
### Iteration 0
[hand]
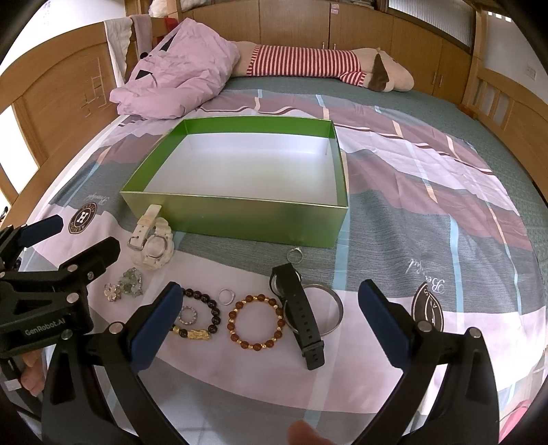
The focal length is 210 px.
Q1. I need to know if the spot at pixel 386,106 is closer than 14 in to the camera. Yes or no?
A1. No

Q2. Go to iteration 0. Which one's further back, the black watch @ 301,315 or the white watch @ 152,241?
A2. white watch


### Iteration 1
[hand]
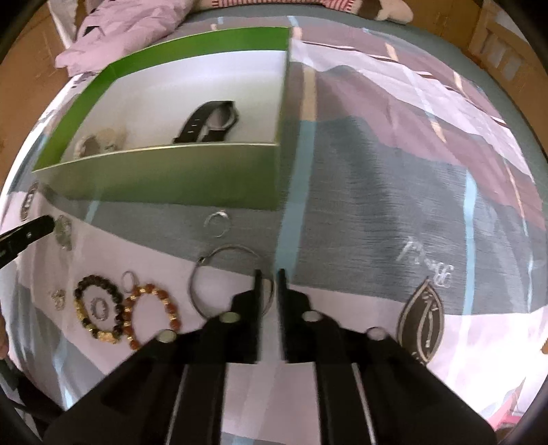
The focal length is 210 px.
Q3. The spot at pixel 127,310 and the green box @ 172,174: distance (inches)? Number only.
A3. 4.5

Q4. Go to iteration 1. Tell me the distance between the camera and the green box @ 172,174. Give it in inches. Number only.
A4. 4.7


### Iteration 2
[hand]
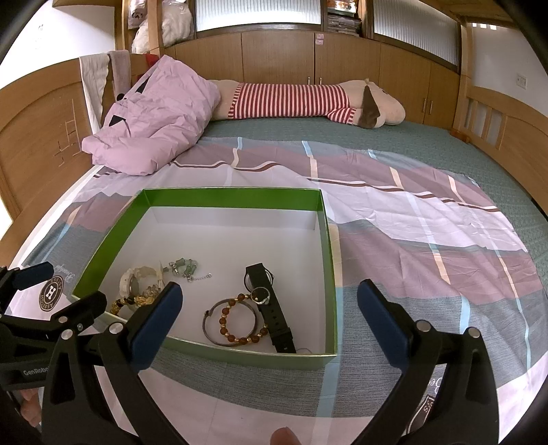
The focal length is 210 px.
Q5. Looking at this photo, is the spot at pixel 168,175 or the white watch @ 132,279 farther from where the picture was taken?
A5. spot at pixel 168,175

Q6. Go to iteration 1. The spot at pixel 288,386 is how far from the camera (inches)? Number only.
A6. 4.4

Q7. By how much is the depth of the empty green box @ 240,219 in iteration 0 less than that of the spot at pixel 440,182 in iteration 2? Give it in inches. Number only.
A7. 7.2

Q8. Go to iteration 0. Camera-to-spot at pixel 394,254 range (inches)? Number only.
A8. 8.7

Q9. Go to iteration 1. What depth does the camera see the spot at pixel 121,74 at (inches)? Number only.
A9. 7.9

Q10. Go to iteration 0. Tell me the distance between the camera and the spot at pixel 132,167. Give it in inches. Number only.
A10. 15.0

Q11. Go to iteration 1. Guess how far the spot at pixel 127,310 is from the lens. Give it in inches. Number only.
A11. 5.1

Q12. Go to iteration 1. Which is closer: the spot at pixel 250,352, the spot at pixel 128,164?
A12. spot at pixel 250,352

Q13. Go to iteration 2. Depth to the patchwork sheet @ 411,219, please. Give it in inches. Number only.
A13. 12.8

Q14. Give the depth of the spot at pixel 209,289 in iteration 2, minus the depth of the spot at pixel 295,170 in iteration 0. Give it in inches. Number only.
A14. -3.8

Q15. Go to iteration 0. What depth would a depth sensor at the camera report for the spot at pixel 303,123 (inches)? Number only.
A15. 12.8

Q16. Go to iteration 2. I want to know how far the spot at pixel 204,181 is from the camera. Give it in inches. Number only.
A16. 17.4

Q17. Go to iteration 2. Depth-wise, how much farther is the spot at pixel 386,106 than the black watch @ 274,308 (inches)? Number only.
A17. 20.9

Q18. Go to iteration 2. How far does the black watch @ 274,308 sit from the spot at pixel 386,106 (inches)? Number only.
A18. 37.0

